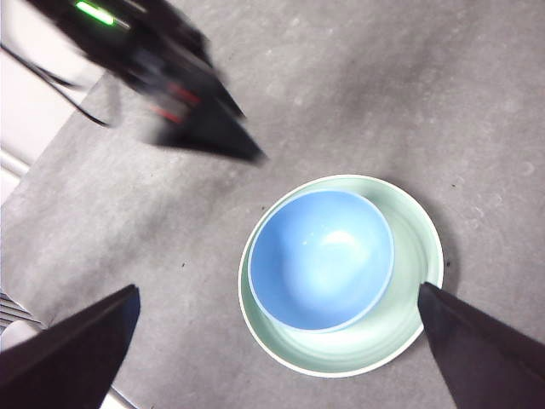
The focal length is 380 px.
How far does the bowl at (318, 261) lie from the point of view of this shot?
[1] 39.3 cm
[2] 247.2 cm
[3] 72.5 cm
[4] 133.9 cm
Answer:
[1] 39.3 cm
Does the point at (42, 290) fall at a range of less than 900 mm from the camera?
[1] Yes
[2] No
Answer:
[1] Yes
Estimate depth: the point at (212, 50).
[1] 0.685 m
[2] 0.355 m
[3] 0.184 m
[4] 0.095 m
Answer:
[1] 0.685 m
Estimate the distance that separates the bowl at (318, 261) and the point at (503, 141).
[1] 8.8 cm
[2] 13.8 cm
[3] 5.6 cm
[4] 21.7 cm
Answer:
[4] 21.7 cm
